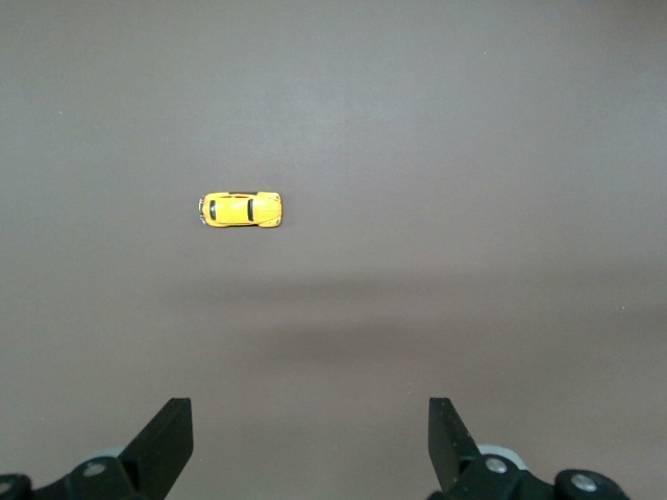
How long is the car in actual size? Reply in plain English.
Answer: The span of the car along its longest direction is 10.9 cm.
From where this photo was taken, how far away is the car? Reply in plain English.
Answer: Relative to the camera, the car sits at a depth of 53.0 cm.
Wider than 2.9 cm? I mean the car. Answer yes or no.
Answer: yes
